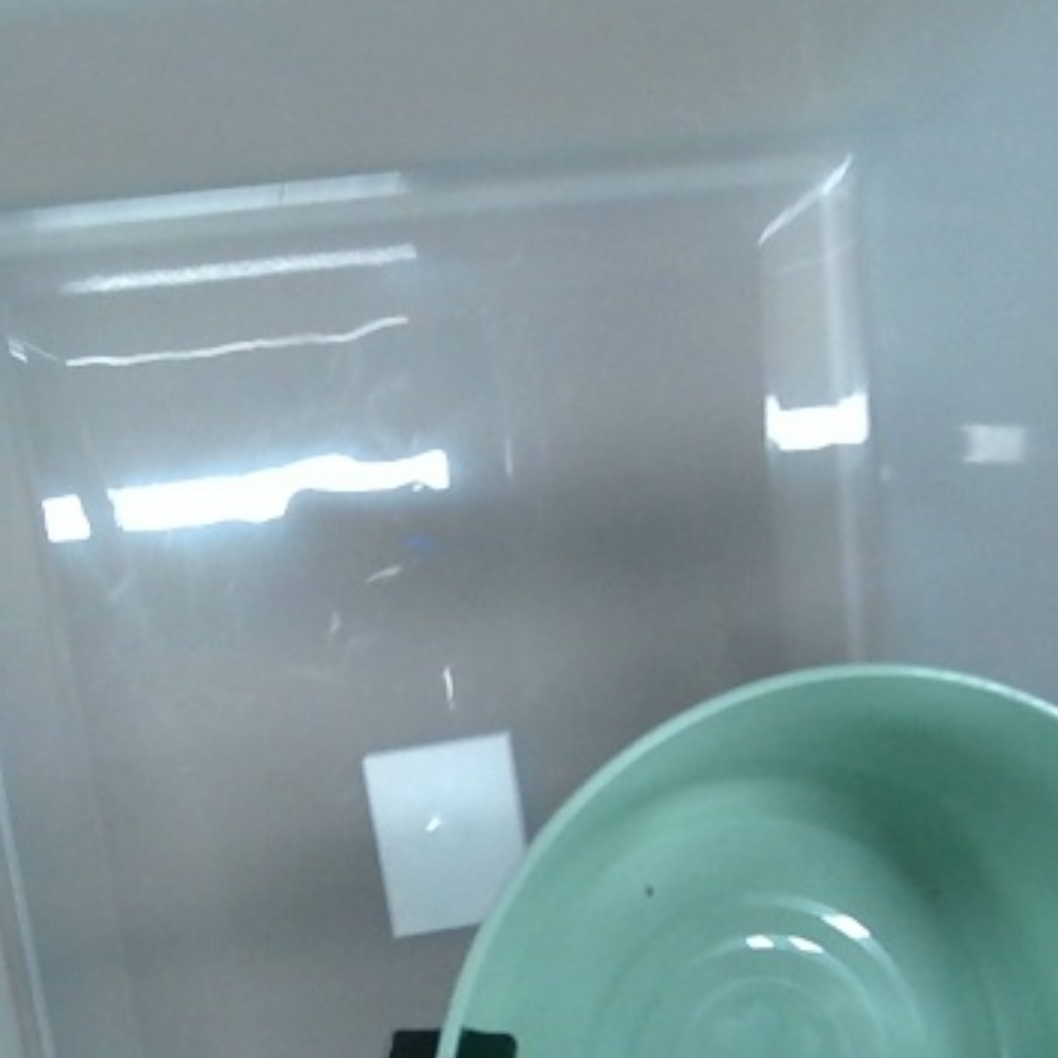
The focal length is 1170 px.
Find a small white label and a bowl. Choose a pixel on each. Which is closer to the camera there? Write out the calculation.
Small white label: pixel (445, 837), depth ≈ 28.5 cm
Bowl: pixel (903, 1020), depth ≈ 19.1 cm
Depths: 19.1 < 28.5
Closer to the camera: bowl
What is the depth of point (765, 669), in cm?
28.4
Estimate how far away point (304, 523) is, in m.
0.27
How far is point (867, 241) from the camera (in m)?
0.27
